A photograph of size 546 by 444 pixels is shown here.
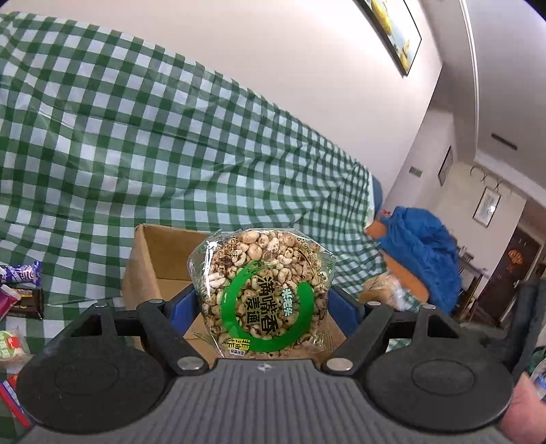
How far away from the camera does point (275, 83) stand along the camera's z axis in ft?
2.689

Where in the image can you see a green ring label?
(263, 290)

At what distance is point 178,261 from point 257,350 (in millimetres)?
321

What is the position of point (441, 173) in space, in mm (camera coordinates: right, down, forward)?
(2629, -828, 3119)

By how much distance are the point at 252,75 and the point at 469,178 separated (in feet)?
13.995

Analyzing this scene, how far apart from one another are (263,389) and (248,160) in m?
0.699

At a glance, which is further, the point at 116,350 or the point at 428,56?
the point at 428,56

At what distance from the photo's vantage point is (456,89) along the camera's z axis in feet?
6.181

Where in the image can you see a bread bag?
[382, 290]

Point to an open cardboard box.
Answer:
(154, 260)

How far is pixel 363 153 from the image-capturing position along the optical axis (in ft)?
4.700

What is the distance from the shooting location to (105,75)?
0.385 metres

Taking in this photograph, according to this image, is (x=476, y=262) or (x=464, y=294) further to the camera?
(x=476, y=262)

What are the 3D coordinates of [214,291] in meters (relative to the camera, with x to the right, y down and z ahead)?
(-0.027, 0.032, 0.124)

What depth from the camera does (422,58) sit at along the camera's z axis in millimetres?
1343

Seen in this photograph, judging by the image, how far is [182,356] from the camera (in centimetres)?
6.2

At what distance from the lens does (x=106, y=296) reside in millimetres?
340

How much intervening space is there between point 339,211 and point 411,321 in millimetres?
1094

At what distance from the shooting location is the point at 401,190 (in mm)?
2854

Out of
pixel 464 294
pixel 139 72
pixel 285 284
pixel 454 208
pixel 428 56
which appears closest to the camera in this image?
pixel 285 284

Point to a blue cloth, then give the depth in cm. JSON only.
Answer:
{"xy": [420, 246], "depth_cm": 107.8}
